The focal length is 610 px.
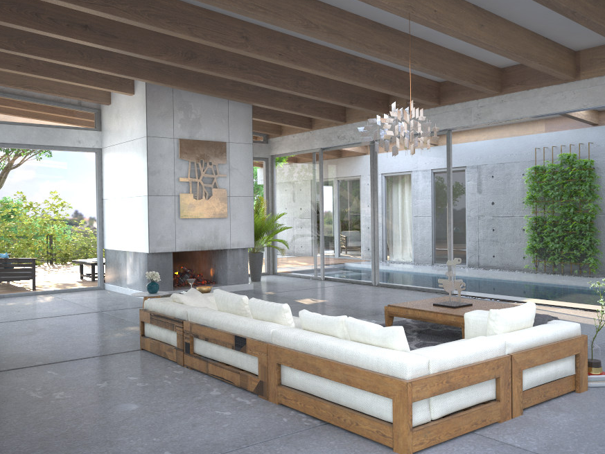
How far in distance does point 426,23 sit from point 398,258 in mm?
5394

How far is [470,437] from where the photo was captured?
3.68m

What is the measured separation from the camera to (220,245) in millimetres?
10960

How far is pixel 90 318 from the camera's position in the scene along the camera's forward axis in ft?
27.6

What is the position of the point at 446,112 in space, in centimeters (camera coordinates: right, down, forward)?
(236, -187, 998)

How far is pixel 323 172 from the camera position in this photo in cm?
1279

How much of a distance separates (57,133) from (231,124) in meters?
3.19

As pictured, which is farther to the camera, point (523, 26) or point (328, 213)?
point (328, 213)

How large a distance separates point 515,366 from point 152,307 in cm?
362

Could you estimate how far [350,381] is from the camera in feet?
12.4

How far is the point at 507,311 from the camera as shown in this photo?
14.2 feet

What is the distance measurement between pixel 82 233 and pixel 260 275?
140 inches

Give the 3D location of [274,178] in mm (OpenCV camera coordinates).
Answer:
(-647, -1109, 14075)

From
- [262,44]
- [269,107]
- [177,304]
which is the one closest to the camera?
[177,304]

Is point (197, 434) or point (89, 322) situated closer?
point (197, 434)

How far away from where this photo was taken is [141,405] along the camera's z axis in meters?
4.45

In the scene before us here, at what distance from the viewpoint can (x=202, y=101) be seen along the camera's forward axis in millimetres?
10729

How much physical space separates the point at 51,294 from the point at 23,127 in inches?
118

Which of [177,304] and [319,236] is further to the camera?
[319,236]

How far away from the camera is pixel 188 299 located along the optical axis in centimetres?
608

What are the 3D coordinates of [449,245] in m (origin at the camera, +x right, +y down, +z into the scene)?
(2.45, 0.30, 10.17)

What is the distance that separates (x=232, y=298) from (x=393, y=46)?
13.6 ft

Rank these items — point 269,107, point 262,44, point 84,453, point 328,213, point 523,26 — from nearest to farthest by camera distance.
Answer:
point 84,453, point 523,26, point 262,44, point 269,107, point 328,213
